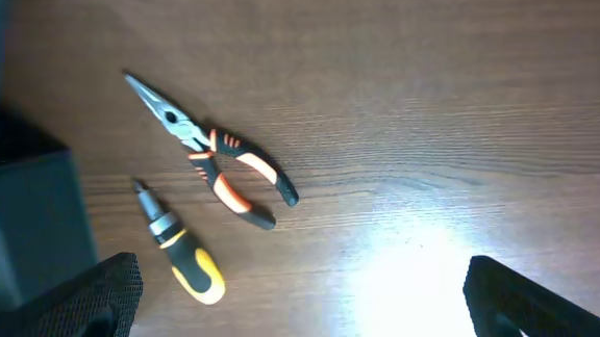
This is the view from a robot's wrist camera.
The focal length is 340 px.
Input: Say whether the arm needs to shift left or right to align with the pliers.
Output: Left for the pliers.
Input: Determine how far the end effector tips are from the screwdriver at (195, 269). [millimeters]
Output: Around 208 mm, I'd say.
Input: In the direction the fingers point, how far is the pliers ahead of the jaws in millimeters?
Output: Estimated 173 mm.
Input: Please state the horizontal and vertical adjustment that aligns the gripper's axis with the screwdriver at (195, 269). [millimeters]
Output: It's 87 mm to the left and 132 mm down in the gripper's frame.
